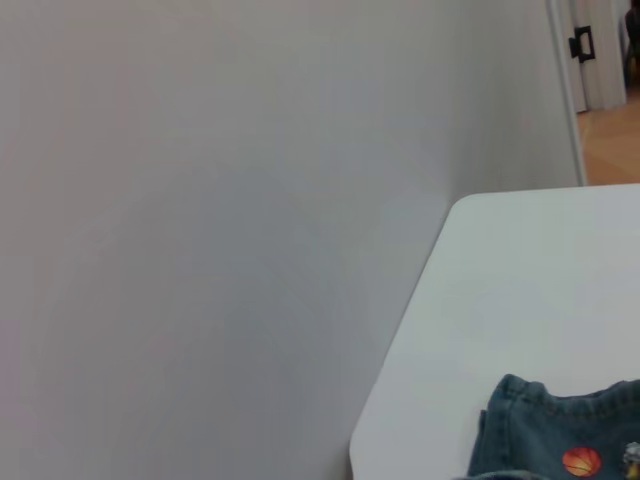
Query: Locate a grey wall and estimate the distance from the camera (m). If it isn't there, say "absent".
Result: x=201, y=200, 0.416 m
